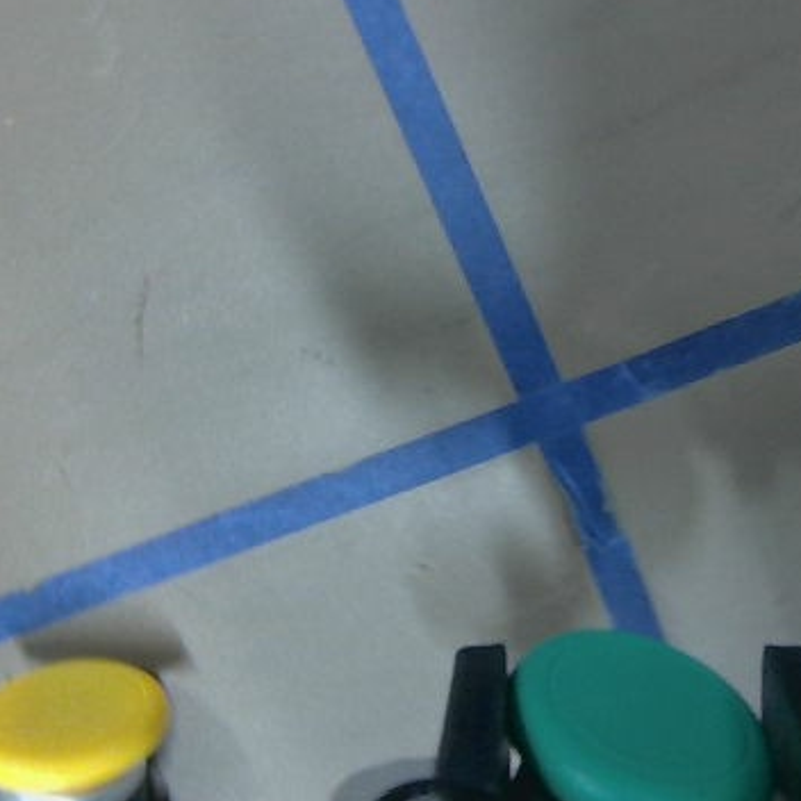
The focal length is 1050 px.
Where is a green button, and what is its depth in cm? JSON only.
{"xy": [626, 727], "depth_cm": 14.1}
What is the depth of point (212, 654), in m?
0.239
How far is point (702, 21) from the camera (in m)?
0.213
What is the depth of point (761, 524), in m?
0.228
